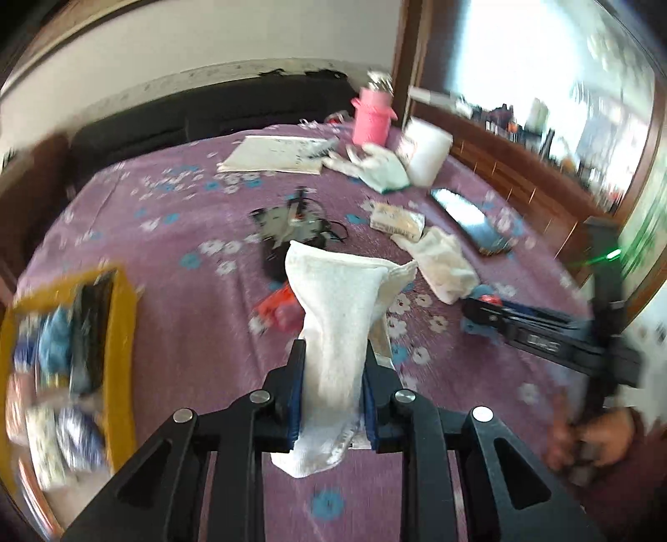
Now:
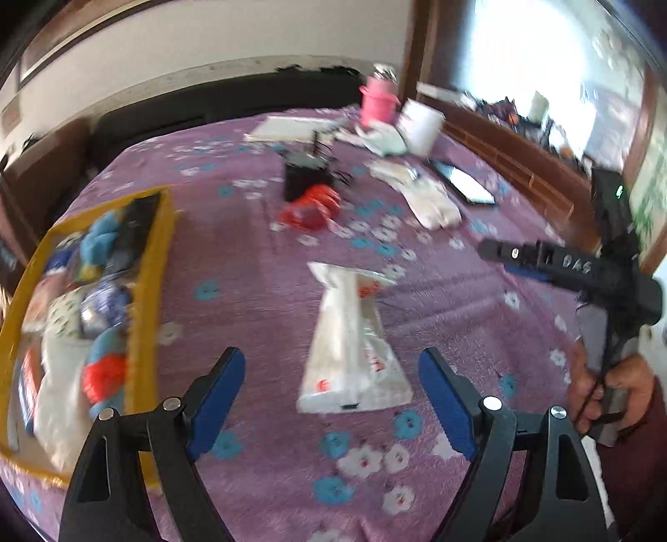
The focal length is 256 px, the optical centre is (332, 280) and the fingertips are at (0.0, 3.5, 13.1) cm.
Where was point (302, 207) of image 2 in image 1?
[286, 303]
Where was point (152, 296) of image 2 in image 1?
[122, 440]
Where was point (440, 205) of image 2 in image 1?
[459, 272]
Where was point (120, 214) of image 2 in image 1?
[69, 311]
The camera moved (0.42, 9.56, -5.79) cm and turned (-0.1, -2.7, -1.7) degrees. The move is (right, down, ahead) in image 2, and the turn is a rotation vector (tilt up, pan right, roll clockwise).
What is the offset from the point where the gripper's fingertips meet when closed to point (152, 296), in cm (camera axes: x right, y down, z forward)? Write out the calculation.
Match in image 1: (122, 440)
Lens distortion: too large to triangulate
Depth ≈ 17.3 cm
Right of the camera ≈ -14.8 cm
Down from the camera ≈ 1.4 cm
Offset = (right, down, depth) − fingertips = (-14.8, 1.4, 17.3) − (0.0, 3.5, 13.1) = (-14.8, -2.1, 4.2) cm
If I closed now, would that point be between the fingertips? no
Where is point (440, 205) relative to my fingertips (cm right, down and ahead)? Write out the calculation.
Match in image 1: (459, 272)
Lens distortion: too large to triangulate
Depth ≈ 29.4 cm
Right of the camera ≈ 13.7 cm
Down from the camera ≈ -9.4 cm
Offset = (right, down, depth) − fingertips = (13.7, -9.4, 29.4) − (0.0, 3.5, 13.1) = (13.7, -12.9, 16.3) cm
If I closed now, would that point be between the fingertips? no
